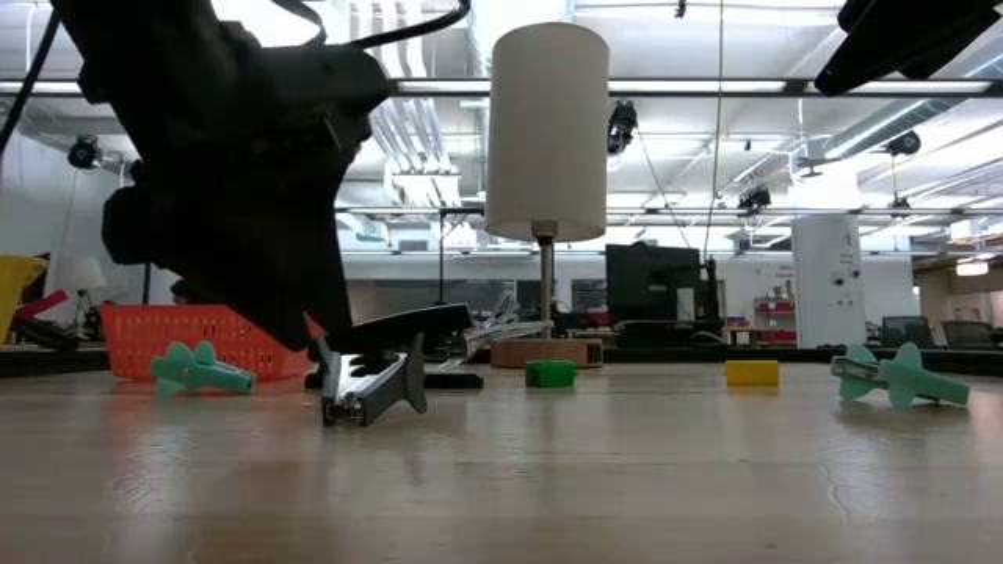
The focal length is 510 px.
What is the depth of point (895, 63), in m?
0.22
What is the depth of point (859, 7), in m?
0.29
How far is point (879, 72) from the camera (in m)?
0.23
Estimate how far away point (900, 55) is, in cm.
22.3
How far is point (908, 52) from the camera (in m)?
0.22
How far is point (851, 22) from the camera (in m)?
0.30
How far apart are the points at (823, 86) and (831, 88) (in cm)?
0.3
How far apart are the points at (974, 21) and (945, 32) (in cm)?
1.2
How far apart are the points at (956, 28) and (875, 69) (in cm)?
3.7
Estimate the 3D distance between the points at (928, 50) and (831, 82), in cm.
4.2
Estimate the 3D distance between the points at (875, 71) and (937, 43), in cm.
2.8
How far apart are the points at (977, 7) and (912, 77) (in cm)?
11.3
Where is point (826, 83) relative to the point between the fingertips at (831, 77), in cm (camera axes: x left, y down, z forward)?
-0.2, 0.0, 0.6
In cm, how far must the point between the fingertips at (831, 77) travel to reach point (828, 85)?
0.7
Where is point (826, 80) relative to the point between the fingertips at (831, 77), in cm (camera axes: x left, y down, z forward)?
-0.2, -0.1, 0.6
